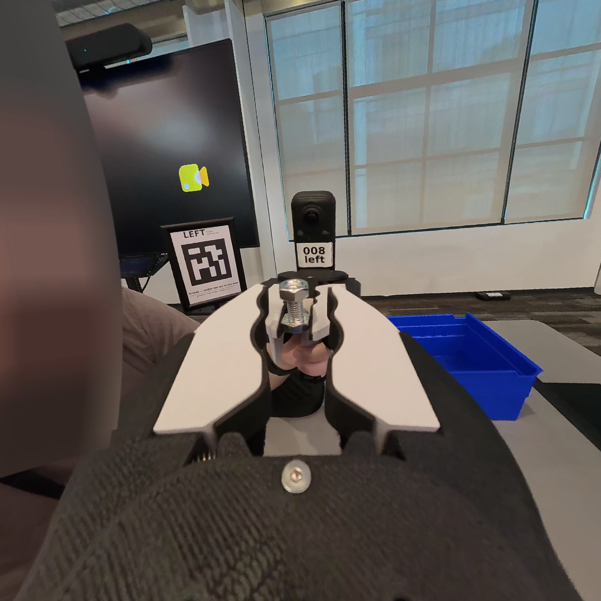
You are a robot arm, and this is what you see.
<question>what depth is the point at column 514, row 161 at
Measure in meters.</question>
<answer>Somewhere near 2.430 m.</answer>
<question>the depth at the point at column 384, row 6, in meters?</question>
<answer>Looks like 2.207 m.</answer>
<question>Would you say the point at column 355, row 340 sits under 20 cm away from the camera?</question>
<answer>yes</answer>
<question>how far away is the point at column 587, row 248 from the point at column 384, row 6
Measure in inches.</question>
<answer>Somewhere around 116.6 in.</answer>
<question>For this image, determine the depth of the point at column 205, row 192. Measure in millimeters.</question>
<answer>Maybe 1427 mm.</answer>
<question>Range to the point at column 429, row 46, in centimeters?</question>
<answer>Approximately 225.5 cm.</answer>
